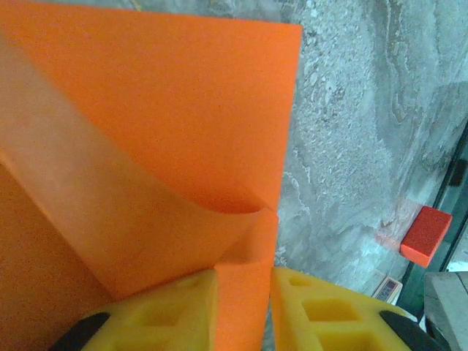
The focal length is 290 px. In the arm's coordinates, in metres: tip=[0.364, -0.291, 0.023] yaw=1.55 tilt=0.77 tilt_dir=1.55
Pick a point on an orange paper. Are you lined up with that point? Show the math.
Orange paper: at (189, 93)
Where the gripper would land if it went straight down: (237, 280)
Error right in the picture: about -0.013 m
Error up in the picture: about 0.062 m
Picture right, in the arm's axes = (cos(yaw), sin(yaw)) = (cos(1.55), sin(1.55)) = (0.021, 1.000)
Picture up, in the arm's axes = (-sin(yaw), cos(yaw)) = (-1.000, 0.021)
Move = error right * picture right + error up * picture up = -0.013 * (0.021, 1.000) + 0.062 * (-1.000, 0.021) = (-0.062, -0.012) m
Target = tip + move = (0.364, -0.291) + (-0.062, -0.012) = (0.302, -0.303) m
Distance to move = sqrt((-0.062)^2 + (-0.012)^2) = 0.063 m
Lined up (within 0.02 m)? 0.063 >= 0.02, so no
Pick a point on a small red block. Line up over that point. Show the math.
Small red block: at (426, 233)
Where the gripper would land if it went straight down: (237, 280)
Error right in the picture: about 0.281 m
Error up in the picture: about -0.124 m (measured in the arm's xy plane; from this camera angle, the point appears above the landing spot)
Picture right, in the arm's axes = (cos(yaw), sin(yaw)) = (cos(1.55), sin(1.55)) = (0.021, 1.000)
Picture up, in the arm's axes = (-sin(yaw), cos(yaw)) = (-1.000, 0.021)
Move = error right * picture right + error up * picture up = 0.281 * (0.021, 1.000) + (-0.124) * (-1.000, 0.021) = (0.130, 0.278) m
Target = tip + move = (0.364, -0.291) + (0.130, 0.278) = (0.494, -0.013) m
Distance to move = sqrt(0.130^2 + 0.278^2) = 0.307 m
Lined up to begin with (within 0.02 m)? 0.307 >= 0.02, so no
